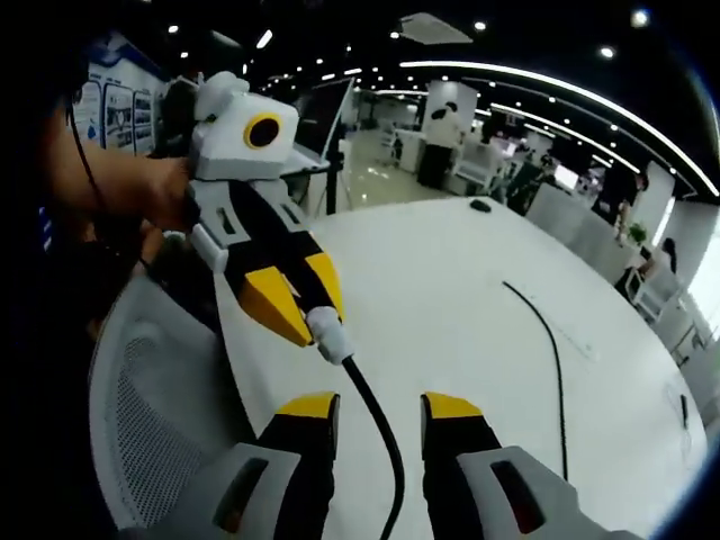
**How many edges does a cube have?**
12 edges

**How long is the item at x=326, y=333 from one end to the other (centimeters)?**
3.1 centimetres

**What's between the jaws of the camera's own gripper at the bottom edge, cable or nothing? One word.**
Cable

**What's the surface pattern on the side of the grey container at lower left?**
Small dots or perforations

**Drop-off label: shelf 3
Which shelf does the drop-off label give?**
The label says shelf 3.

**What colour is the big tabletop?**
The tabletop is white.

